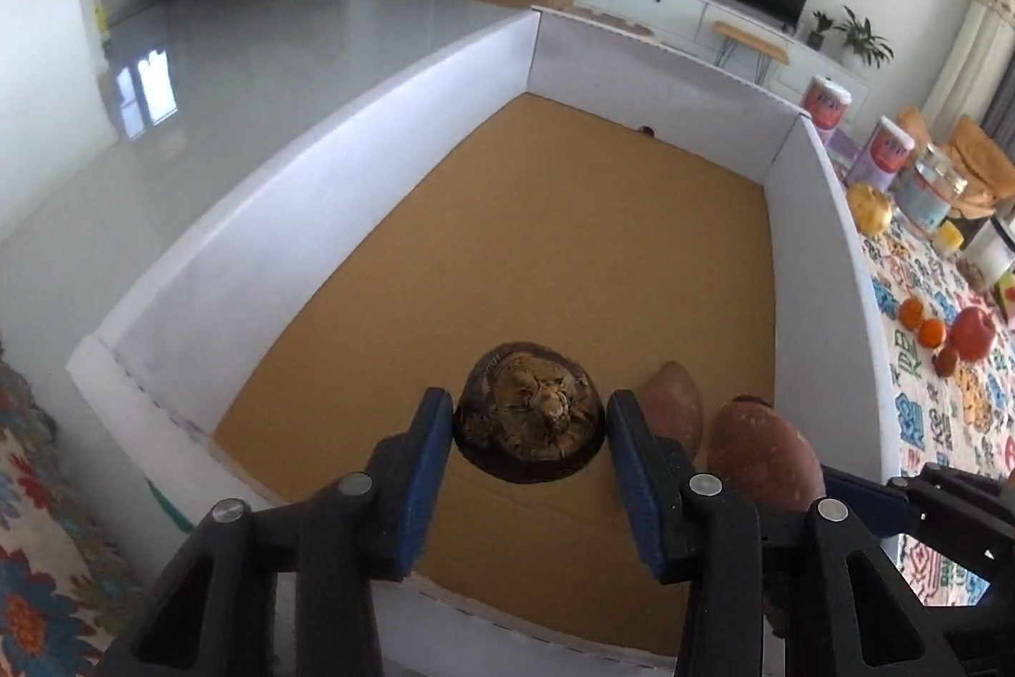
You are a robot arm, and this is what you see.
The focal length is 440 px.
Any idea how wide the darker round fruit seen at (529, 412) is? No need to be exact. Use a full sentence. To grasp the darker round fruit seen at (529, 412), the gripper must open about 37 mm.
